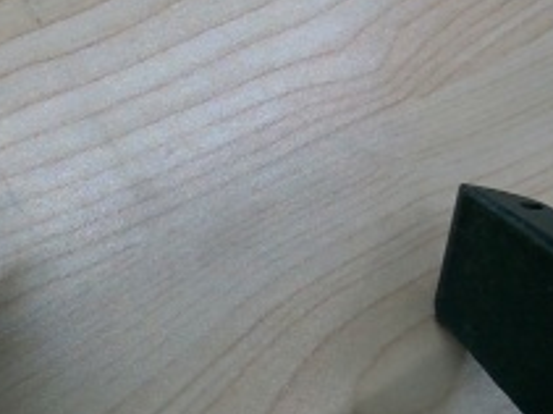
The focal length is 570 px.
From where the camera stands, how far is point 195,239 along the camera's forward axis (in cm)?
10.3

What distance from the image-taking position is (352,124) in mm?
121

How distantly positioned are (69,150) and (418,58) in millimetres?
77

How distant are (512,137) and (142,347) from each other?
8.6cm

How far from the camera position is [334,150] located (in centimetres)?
11.7

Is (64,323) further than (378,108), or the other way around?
(378,108)

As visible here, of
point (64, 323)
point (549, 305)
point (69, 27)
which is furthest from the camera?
point (69, 27)

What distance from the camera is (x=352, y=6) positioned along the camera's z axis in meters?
0.136

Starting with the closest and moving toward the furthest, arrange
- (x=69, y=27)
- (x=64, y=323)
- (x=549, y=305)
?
(x=549, y=305), (x=64, y=323), (x=69, y=27)

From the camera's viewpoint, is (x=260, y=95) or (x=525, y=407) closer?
(x=525, y=407)

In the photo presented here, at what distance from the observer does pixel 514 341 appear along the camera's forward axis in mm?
77

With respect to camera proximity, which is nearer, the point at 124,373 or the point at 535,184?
the point at 124,373

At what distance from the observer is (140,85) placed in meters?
0.116

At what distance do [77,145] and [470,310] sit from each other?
7.5cm

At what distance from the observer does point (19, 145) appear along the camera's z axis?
4.15 inches

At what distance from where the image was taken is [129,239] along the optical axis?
0.101 meters

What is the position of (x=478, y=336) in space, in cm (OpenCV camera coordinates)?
(2.8, 1.9, 8.6)

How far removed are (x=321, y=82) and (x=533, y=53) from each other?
4.9cm

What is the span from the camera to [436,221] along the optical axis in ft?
0.375

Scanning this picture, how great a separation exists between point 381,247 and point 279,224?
0.019 meters

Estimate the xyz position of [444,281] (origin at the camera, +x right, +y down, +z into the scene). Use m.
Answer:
(0.028, 0.013, 0.102)

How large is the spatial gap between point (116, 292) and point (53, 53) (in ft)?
0.181

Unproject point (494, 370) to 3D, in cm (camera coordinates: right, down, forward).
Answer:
(2.9, 2.2, 8.2)
